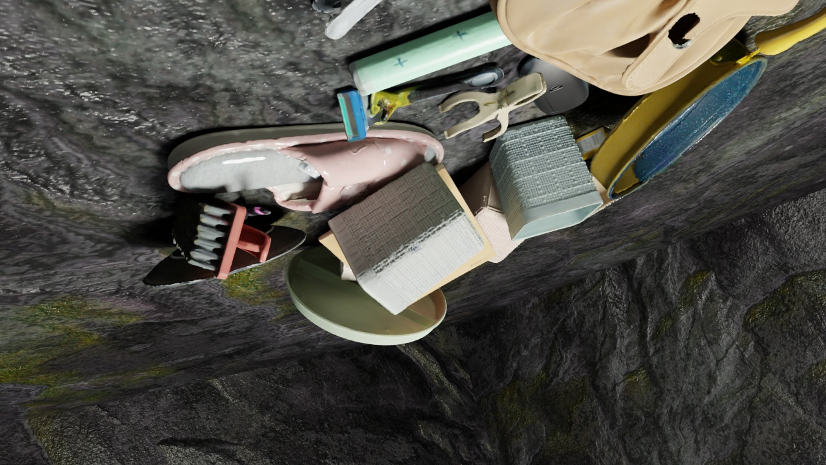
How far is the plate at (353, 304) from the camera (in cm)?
83.0
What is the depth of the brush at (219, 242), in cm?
55.4
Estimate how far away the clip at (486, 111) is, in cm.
52.6
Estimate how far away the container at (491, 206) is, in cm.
76.5
